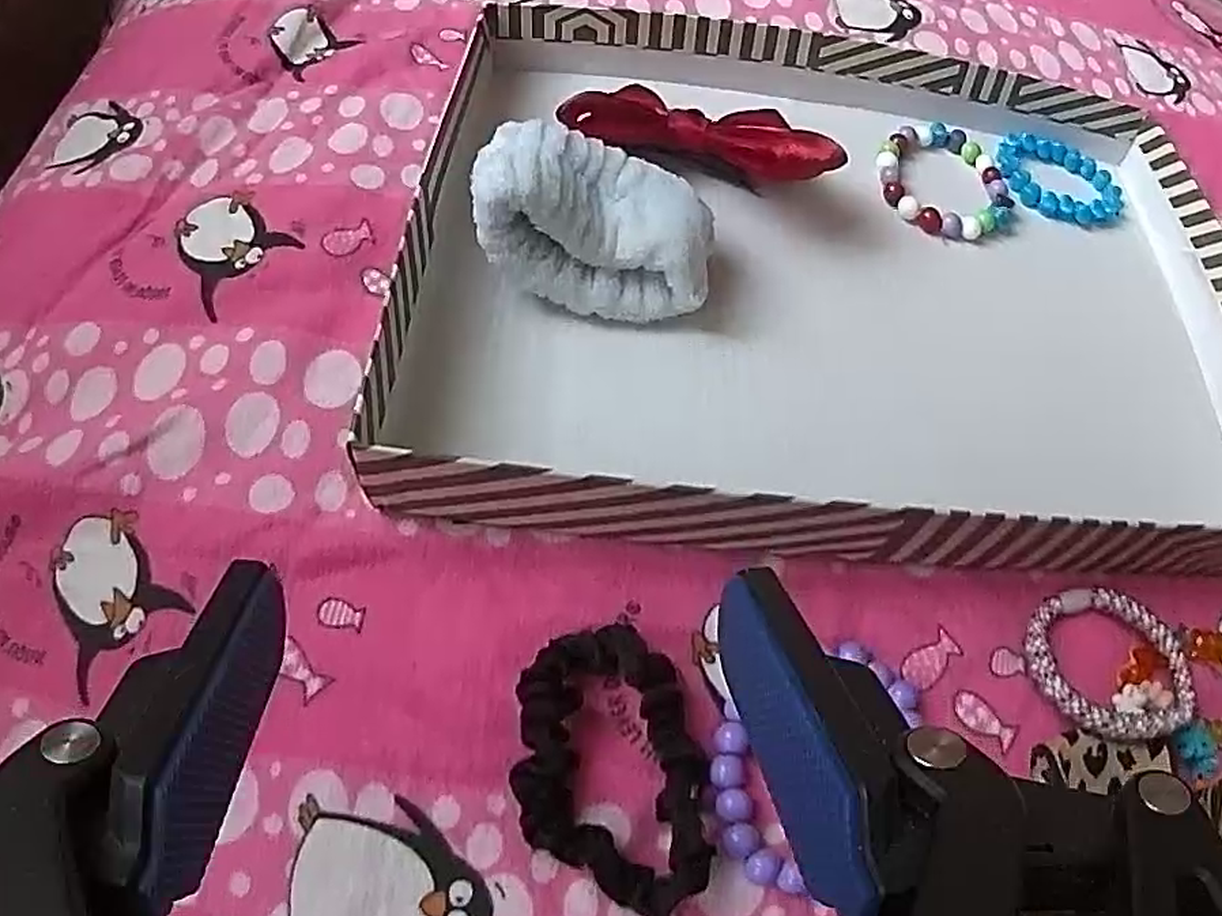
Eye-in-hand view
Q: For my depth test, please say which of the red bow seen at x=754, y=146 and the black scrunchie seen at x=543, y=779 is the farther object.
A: the red bow
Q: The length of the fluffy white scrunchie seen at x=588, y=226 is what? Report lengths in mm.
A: 80 millimeters
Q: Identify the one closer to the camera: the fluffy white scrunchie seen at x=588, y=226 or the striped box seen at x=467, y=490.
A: the striped box
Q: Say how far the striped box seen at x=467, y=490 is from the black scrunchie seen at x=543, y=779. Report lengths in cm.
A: 7.7 centimeters
